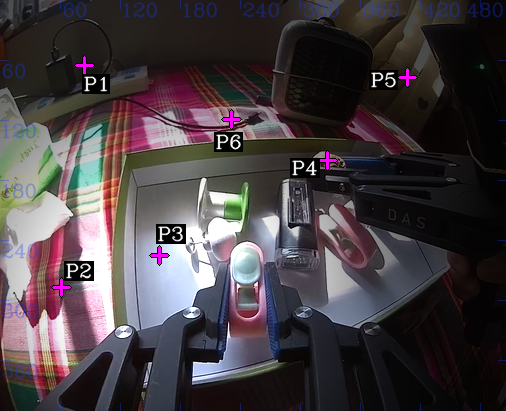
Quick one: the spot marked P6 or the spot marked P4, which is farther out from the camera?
It would be the spot marked P6.
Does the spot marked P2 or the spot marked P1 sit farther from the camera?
I'd go with the spot marked P1.
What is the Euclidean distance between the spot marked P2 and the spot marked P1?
Close to 48.0 cm.
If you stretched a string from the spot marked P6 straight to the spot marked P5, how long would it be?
About 65.1 cm, straight-line.
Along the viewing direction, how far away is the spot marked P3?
It's about 13.2 cm away.
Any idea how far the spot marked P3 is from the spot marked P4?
~14.2 cm
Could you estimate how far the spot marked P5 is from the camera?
Its depth is about 49.6 cm.
